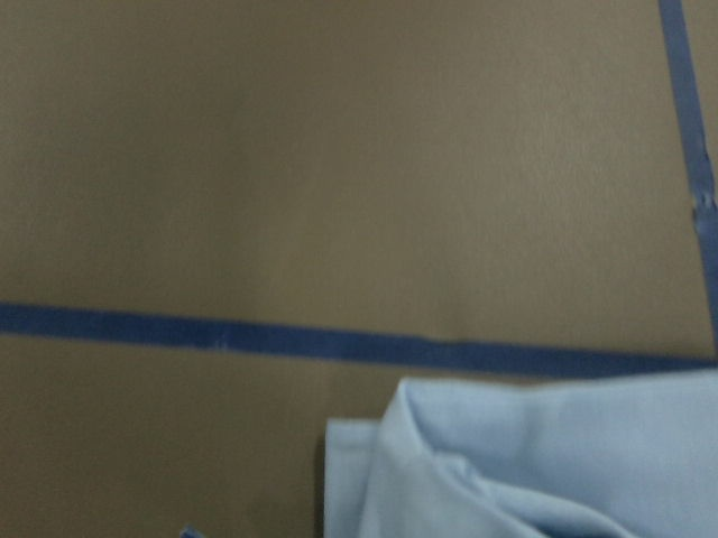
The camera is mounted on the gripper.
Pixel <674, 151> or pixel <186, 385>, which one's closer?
Should be pixel <186, 385>.
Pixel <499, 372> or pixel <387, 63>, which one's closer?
Should be pixel <499, 372>.
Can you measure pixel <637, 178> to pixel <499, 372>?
Somewhere around 9.0 centimetres.
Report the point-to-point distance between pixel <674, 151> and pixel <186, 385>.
Best guess: 19.1 centimetres.
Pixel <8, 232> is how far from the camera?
About 17.9 centimetres from the camera.
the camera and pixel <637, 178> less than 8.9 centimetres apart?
nope
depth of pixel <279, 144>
About 19.2 centimetres.
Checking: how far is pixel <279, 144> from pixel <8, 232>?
Estimated: 9.8 centimetres.
